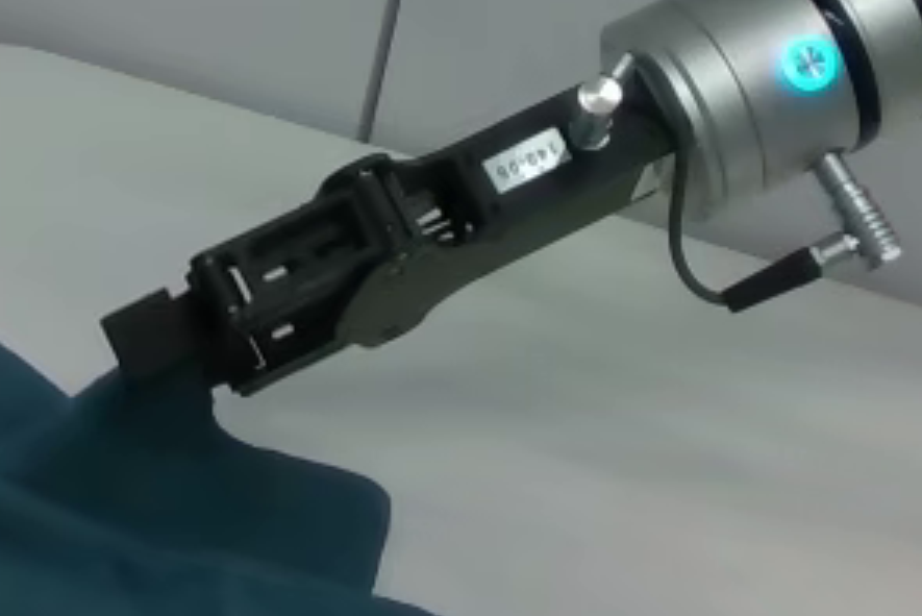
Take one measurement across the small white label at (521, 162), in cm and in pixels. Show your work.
Real size ≈ 2.1 cm
Edge pixels: (493, 177), (563, 142)
Size in pixels = √((563 - 493)² + (177 - 142)²) = 78 px
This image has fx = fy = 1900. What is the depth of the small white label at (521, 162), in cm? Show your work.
Distance = focal length × real size / size in pixels = 1900 × 2.1 / 78 = 51.2 cm
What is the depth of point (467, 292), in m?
0.687
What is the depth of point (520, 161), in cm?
49.7
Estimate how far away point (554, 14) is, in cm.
82.4
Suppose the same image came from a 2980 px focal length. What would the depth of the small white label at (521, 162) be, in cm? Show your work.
Distance = focal length × real size / size in pixels = 2980 × 2.1 / 78 = 80.2 cm
